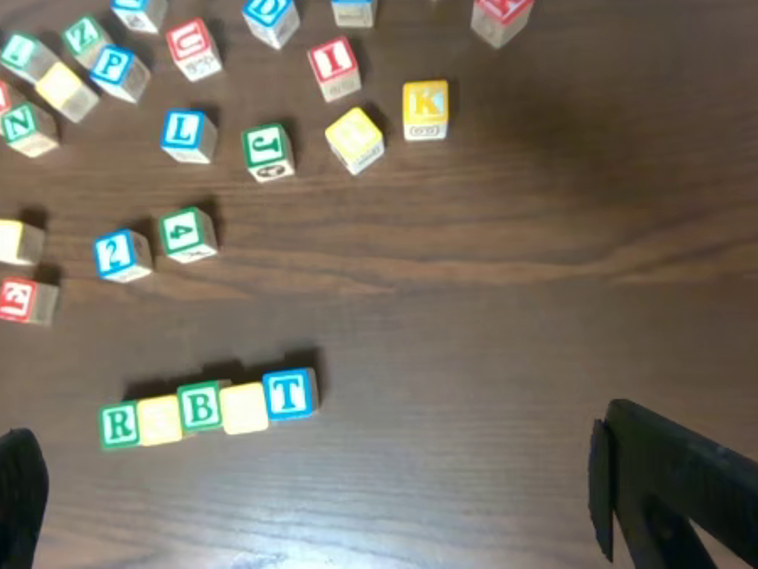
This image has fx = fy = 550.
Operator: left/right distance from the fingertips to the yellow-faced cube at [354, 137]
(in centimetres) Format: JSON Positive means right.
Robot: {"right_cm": 3.1}
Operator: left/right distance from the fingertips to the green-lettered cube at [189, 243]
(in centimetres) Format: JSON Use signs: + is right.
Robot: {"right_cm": -8.5}
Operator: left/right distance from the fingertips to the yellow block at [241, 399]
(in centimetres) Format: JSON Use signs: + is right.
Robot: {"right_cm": -4.5}
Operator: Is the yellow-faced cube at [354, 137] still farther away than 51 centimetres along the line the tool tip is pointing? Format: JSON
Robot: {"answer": false}
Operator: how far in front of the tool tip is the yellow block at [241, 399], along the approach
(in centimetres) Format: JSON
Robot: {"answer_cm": 22.1}
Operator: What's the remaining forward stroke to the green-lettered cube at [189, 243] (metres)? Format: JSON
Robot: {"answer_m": 0.289}
